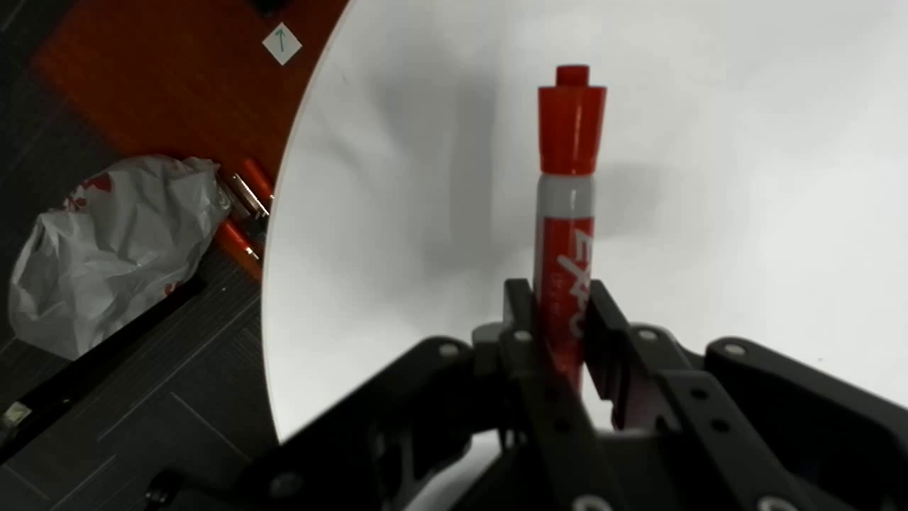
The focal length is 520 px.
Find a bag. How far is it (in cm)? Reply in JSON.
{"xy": [120, 248], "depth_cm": 77.2}
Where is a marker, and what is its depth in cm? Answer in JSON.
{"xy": [565, 206], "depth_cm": 14.1}
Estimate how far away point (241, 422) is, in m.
1.149
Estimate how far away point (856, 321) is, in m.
0.232
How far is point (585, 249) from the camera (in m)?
0.146
